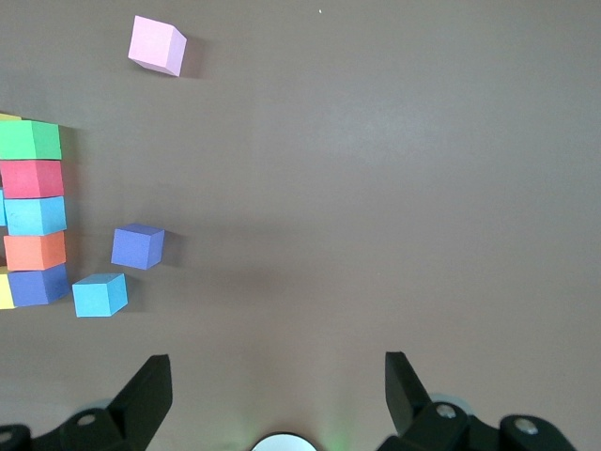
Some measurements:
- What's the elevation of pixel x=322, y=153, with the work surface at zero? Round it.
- 0 cm
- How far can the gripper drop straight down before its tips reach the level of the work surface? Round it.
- 48 cm
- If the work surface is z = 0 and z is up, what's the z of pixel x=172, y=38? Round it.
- 5 cm
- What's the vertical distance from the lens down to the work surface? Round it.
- 64 cm
